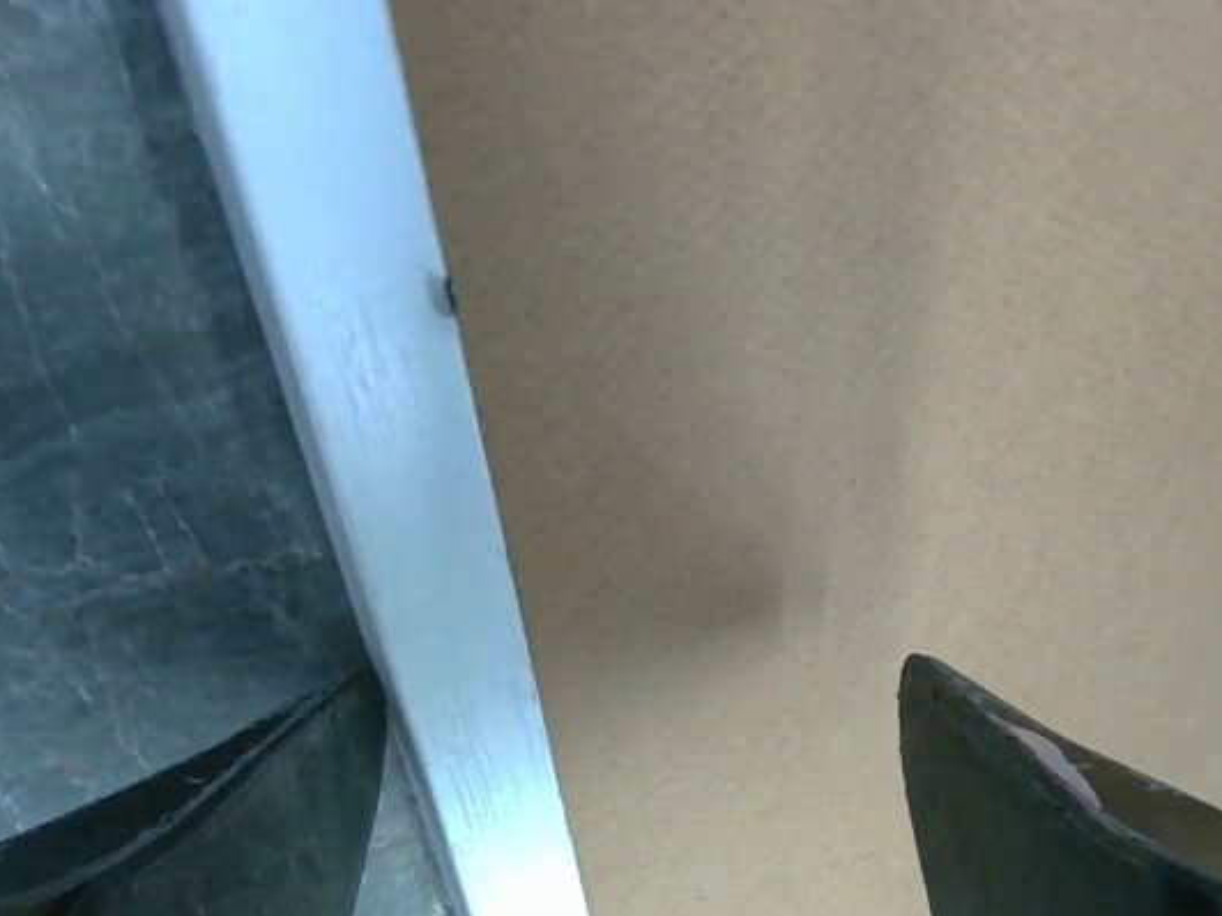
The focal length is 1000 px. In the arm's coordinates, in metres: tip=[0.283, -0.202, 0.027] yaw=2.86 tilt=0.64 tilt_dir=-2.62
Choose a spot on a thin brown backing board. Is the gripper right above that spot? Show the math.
Thin brown backing board: at (1011, 316)
Spot straight below the gripper: (596, 636)
Offset right in the picture ≈ 0.076 m
Offset up in the picture ≈ 0.045 m
Picture right, in the arm's axes = (cos(yaw), sin(yaw)) = (cos(2.86), sin(2.86)) = (-0.961, 0.278)
Picture up, in the arm's axes = (-sin(yaw), cos(yaw)) = (-0.278, -0.961)
Move = offset right × picture right + offset up × picture up = 0.076 × (-0.961, 0.278) + 0.045 × (-0.278, -0.961) = (-0.086, -0.022) m
New position = tip + move = (0.283, -0.202) + (-0.086, -0.022) = (0.197, -0.224) m
Length of the move = √((-0.086)² + (-0.022)²) = 0.089 m
Lined up (within 0.02 m)? 0.089 ≥ 0.02, so no
